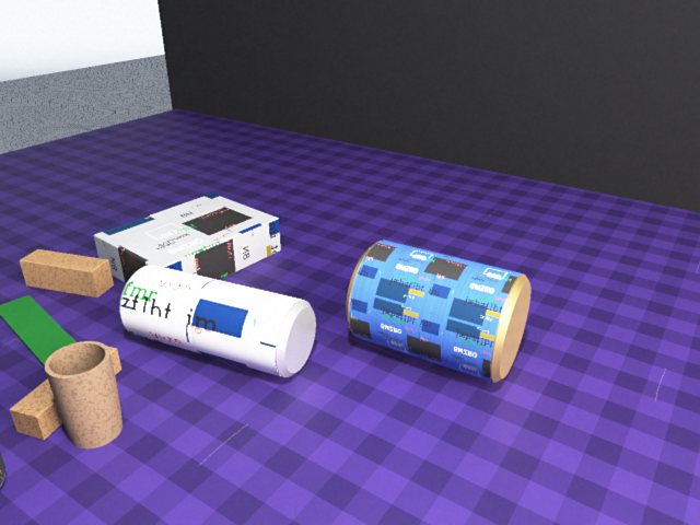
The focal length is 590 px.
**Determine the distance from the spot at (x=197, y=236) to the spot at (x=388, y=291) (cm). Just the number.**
21

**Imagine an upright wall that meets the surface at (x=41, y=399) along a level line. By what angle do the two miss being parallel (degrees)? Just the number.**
90

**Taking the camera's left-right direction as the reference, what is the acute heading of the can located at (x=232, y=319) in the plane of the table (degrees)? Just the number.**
23

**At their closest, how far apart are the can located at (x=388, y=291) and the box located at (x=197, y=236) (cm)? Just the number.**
14

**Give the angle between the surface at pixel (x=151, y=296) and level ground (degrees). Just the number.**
44

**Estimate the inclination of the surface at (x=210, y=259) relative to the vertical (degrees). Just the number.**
0

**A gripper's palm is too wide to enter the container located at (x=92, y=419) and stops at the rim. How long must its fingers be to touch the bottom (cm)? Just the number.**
5

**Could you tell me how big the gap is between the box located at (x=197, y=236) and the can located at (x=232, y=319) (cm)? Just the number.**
1

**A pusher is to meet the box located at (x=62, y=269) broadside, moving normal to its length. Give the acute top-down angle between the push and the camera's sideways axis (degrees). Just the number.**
74

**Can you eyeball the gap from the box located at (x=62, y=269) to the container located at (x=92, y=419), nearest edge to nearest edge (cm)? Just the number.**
15

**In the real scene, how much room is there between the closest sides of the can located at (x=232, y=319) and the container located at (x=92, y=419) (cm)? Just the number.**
6

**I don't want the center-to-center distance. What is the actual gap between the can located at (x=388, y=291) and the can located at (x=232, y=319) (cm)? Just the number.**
2

